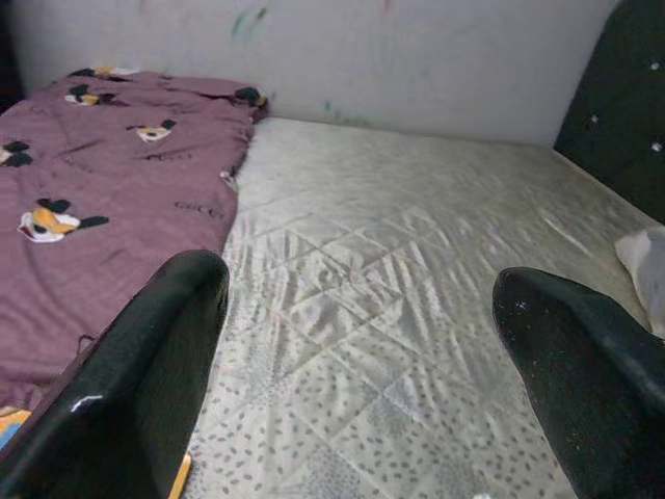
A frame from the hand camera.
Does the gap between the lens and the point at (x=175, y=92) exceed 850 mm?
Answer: yes
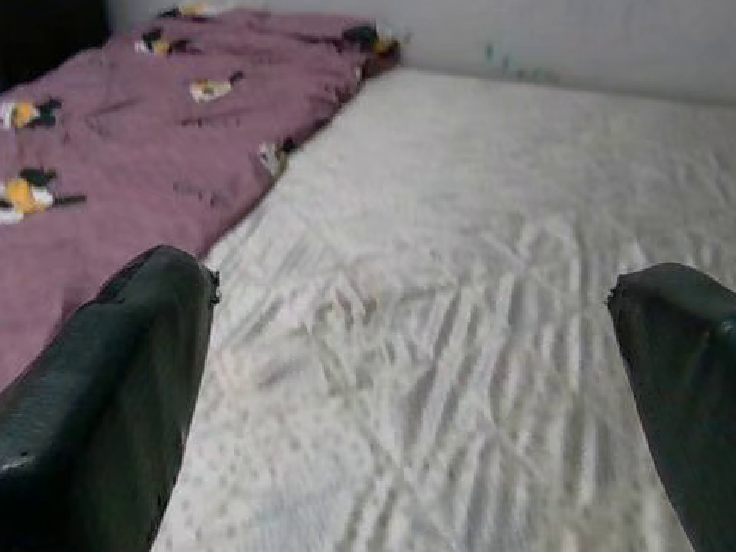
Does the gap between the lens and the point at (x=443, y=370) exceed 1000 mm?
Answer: no
